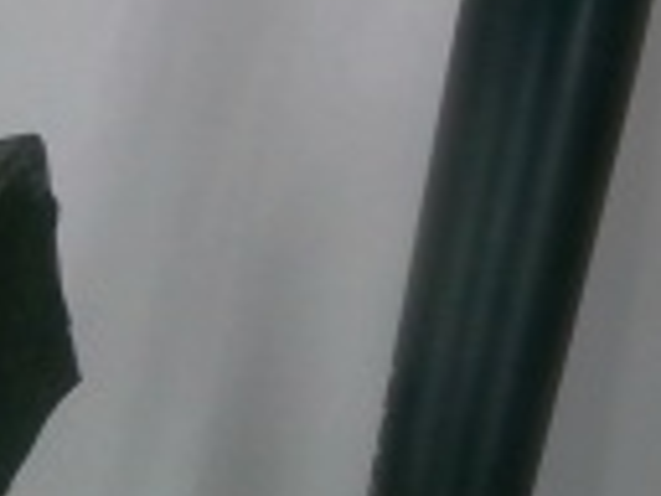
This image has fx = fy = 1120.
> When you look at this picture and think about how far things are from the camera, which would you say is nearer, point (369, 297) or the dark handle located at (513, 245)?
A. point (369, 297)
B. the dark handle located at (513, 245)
B. the dark handle located at (513, 245)
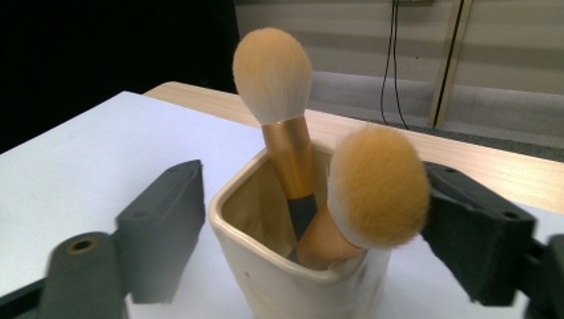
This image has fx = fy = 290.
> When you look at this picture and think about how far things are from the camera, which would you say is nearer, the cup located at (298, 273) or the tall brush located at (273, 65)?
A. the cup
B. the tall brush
A. the cup
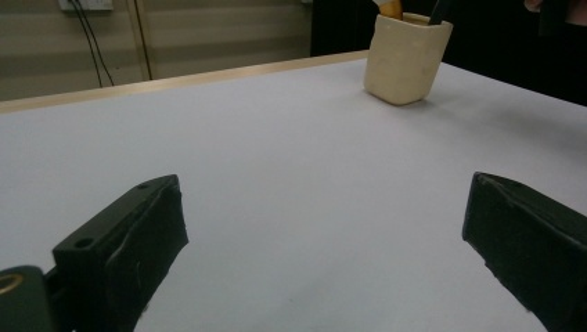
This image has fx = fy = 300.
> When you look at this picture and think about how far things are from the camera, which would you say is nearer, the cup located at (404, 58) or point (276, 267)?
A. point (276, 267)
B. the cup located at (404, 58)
A. point (276, 267)
